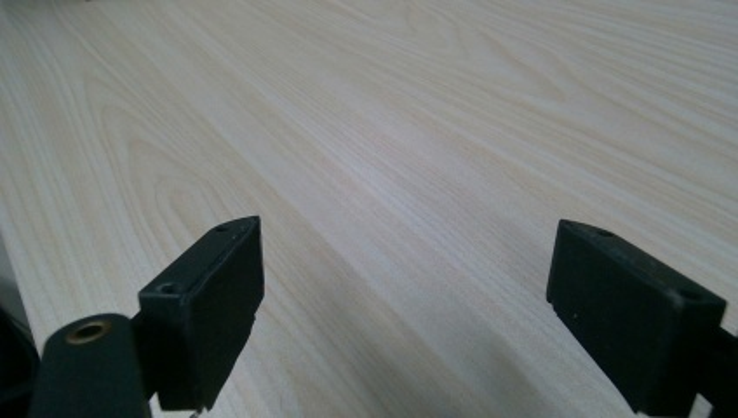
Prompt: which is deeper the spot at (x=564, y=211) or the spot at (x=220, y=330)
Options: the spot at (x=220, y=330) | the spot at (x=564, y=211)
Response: the spot at (x=564, y=211)

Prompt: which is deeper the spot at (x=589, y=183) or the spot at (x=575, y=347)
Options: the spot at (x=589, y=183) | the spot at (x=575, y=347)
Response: the spot at (x=589, y=183)

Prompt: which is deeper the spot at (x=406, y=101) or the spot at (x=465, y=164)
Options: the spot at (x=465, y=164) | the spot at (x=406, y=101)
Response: the spot at (x=406, y=101)

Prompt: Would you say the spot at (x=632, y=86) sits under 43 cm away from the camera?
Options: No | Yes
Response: Yes

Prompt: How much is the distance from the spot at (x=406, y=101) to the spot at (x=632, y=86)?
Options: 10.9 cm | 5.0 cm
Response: 10.9 cm

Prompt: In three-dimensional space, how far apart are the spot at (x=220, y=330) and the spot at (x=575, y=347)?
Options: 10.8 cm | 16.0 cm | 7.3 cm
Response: 10.8 cm

